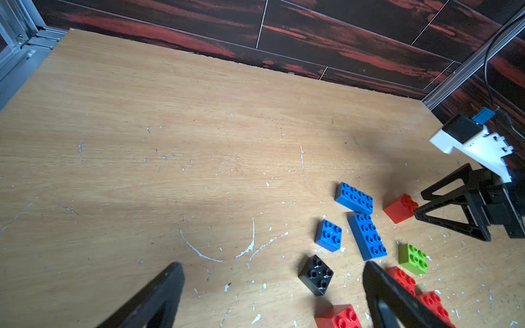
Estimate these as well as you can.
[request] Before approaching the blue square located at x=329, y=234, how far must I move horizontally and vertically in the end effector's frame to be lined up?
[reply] Right: 9.0cm, then down: 11.5cm
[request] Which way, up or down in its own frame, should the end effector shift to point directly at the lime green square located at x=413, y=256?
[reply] Down
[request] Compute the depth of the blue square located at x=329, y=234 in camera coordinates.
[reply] Around 26.4cm
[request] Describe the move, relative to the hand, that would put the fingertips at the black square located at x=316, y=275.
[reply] Right: 6.1cm, then down: 12.8cm, then forward: 8.3cm
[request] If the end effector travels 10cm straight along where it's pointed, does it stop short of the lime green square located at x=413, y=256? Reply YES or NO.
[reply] YES
